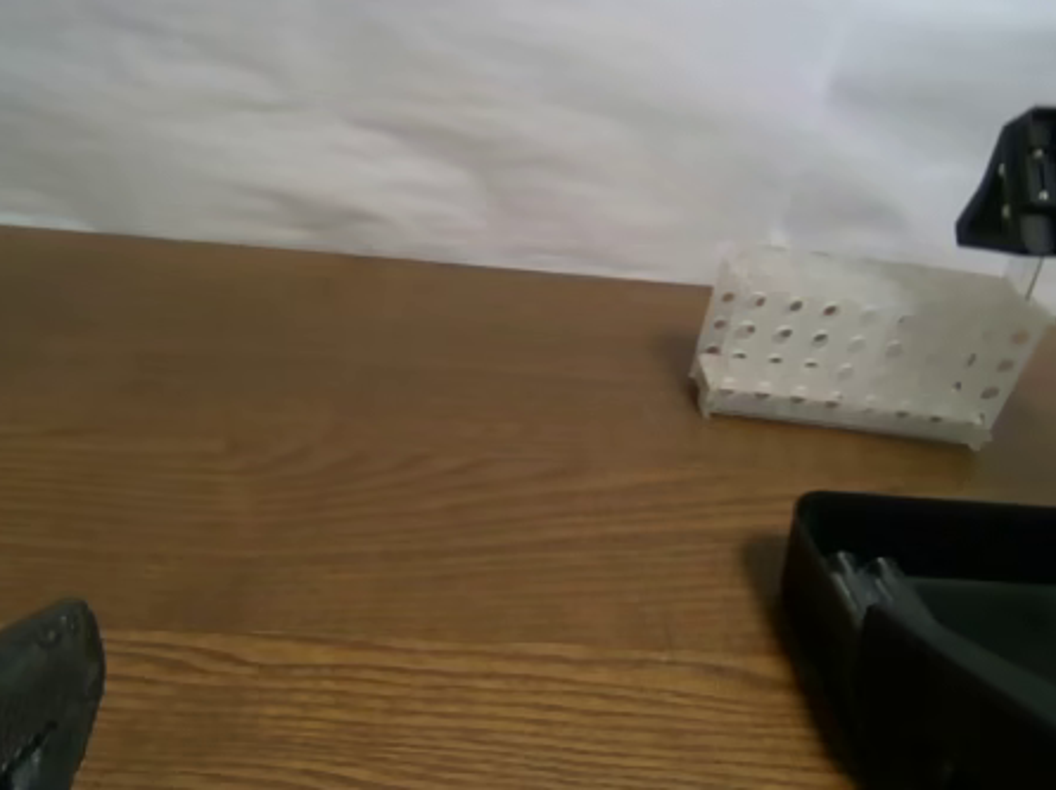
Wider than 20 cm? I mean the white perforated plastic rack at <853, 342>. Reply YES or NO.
NO
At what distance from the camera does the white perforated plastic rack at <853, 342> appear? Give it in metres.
About 0.466 m from the camera.
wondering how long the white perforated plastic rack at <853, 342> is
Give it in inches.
close to 7.5 in
